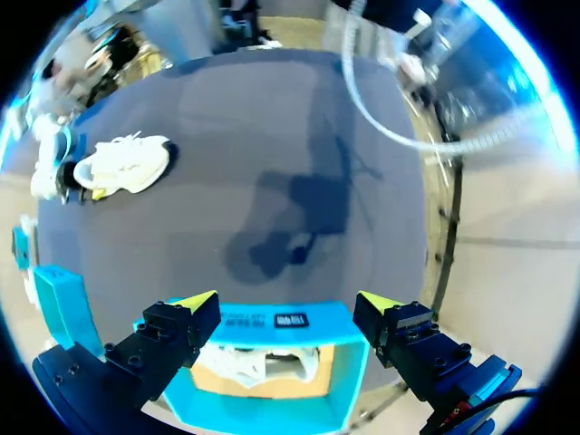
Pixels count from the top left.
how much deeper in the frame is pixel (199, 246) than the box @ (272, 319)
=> roughly 6.0 centimeters
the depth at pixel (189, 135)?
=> roughly 35.2 centimeters
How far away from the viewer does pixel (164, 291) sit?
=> roughly 33.8 centimeters
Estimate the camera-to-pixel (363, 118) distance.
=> roughly 37.7 centimeters
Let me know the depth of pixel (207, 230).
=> roughly 35.0 centimeters
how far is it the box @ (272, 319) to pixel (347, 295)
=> roughly 16.6 centimeters
